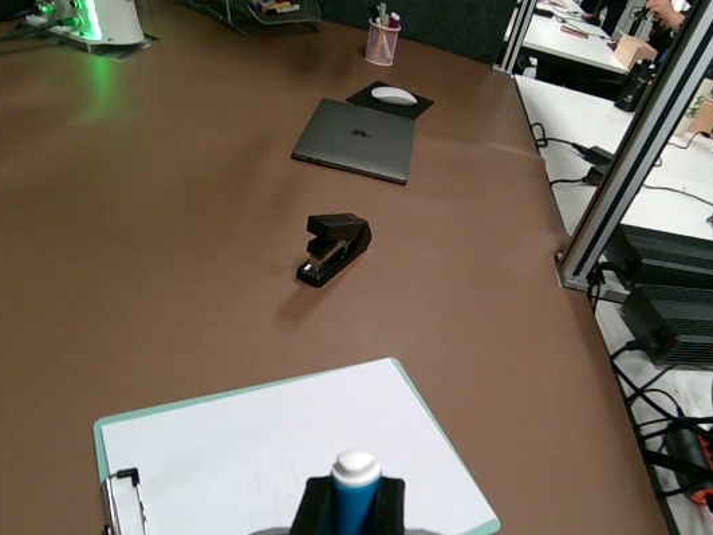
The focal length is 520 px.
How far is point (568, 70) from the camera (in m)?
2.399
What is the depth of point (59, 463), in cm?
42.3
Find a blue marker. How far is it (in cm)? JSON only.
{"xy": [357, 475], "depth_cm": 14.7}
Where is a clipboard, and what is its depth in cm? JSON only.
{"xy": [211, 469], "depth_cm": 44.7}
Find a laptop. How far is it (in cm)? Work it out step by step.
Position in the image: (349, 137)
Opposite edges: (305, 127), (411, 152)
Size in pixels = √((411 − 305)² + (152 − 127)²) = 109 px
True size ≈ 21.2 cm
Distance from the camera = focal length × true size / size in pixels = 520 × 21.2 / 109 = 101.1 cm
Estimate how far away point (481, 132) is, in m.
1.237
